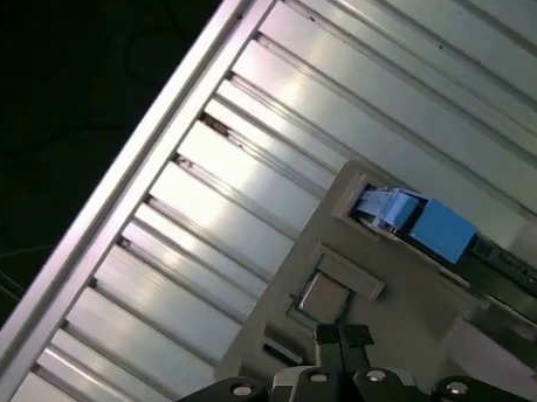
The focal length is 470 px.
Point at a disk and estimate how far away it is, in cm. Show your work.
Location: (441, 229)
Endpoints: (419, 216), (466, 247)
Span in the image = √((466 - 419)² + (247 - 216)²) = 56 px
Physical span ≈ 2.7 cm
Distance from the camera = focal length × physical span / span in the image = 470 × 2.7 / 56 = 22.7 cm
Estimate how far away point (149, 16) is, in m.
1.206
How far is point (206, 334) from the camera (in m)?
0.371
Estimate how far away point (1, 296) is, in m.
1.170
